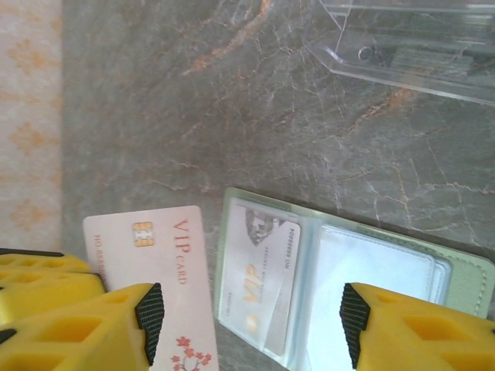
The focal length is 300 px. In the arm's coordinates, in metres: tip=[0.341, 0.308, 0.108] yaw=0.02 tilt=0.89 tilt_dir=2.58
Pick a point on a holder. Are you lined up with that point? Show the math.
Holder: pixel (348, 270)
Spot straight below the gripper: (366, 252)
Offset right in the picture ≈ -0.010 m
Offset up in the picture ≈ -0.011 m
Picture right, in the arm's axes = (cos(yaw), sin(yaw)) = (cos(0.02), sin(0.02)) = (1.000, 0.020)
Picture up, in the arm's axes = (-sin(yaw), cos(yaw)) = (-0.020, 1.000)
Move = offset right × picture right + offset up × picture up = -0.010 × (1.000, 0.020) + (-0.011) × (-0.020, 1.000) = (-0.010, -0.011) m
New position = tip + move = (0.341, 0.308) + (-0.010, -0.011) = (0.331, 0.297) m
Distance to move = √((-0.010)² + (-0.011)²) = 0.015 m
Lined up (within 0.02 m)? 0.015 < 0.02, so yes
